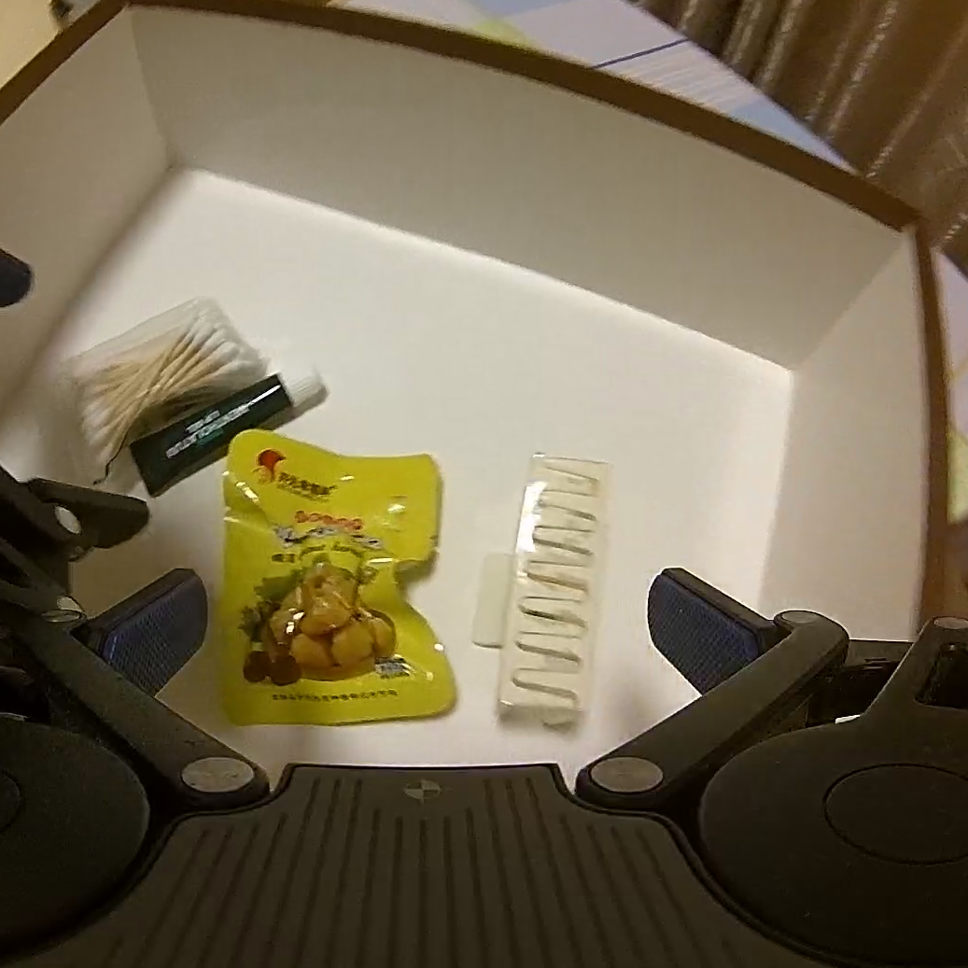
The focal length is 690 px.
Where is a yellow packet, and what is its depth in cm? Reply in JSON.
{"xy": [321, 635], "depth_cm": 22.3}
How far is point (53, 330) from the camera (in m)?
0.293
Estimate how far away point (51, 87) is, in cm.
23.2
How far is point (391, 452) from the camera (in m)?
0.269
